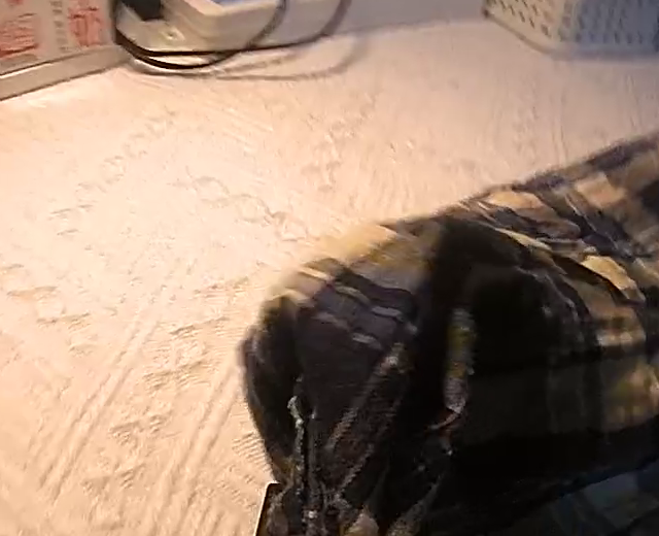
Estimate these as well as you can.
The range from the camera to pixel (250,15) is 29.4 cm.
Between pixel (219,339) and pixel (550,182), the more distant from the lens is pixel (550,182).
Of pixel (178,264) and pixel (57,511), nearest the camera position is pixel (57,511).
